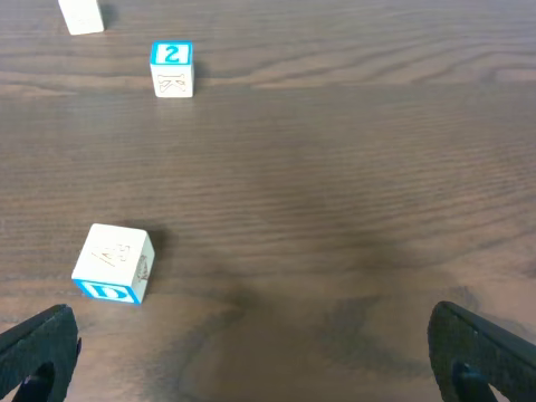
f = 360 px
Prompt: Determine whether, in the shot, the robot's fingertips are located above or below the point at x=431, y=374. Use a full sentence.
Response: The robot's fingertips appear above the point at x=431, y=374 in the shot.

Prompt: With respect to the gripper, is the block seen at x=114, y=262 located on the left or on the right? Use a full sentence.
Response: Compared with the jaws, the block seen at x=114, y=262 is off to the left.

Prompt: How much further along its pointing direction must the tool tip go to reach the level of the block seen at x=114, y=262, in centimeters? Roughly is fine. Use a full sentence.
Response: The gripper's remaining advance to be level with the block seen at x=114, y=262 is 8 cm.

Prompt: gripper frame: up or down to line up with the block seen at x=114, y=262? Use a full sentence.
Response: In the end effector's frame, the vertical direction toward the block seen at x=114, y=262 is down.

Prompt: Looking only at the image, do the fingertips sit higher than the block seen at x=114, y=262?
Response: No.

